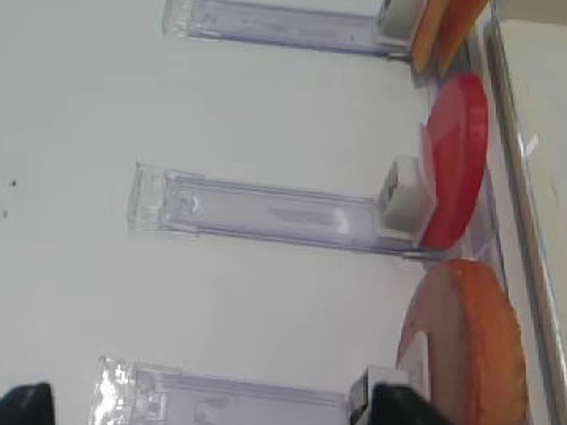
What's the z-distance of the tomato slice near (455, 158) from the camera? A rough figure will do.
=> 35 cm
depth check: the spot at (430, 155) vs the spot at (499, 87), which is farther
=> The spot at (499, 87)
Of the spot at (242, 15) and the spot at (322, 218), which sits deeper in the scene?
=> The spot at (242, 15)
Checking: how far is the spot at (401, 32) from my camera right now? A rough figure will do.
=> 48 cm
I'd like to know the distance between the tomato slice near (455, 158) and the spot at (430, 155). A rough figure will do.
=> 3 cm
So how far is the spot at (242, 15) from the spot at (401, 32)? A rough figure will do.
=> 10 cm
